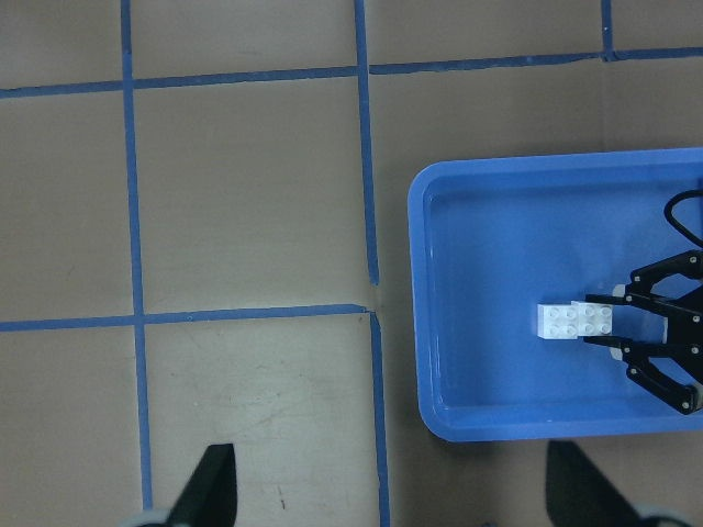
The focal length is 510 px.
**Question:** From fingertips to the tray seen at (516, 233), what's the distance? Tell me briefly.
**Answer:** Something like 39.1 cm.

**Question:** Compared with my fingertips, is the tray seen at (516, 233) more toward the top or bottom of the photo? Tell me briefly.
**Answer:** The tray seen at (516, 233) is nearer the top of the photo than the fingertips.

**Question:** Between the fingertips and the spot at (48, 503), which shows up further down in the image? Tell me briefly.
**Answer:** The spot at (48, 503) is further down in the image.

